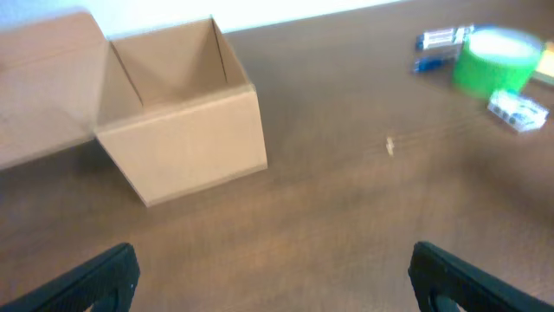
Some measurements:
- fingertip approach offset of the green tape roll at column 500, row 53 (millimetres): 327
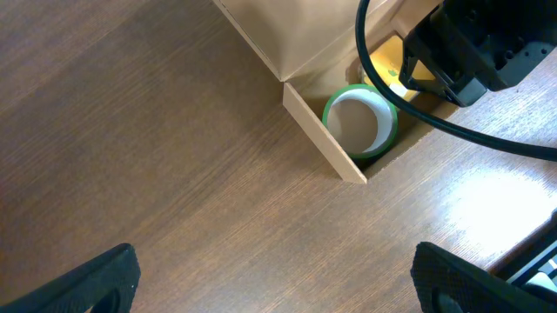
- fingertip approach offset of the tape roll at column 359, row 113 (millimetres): 304
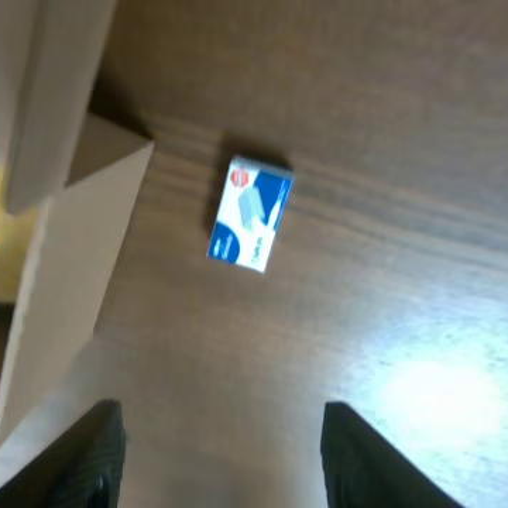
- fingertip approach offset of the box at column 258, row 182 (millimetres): 141
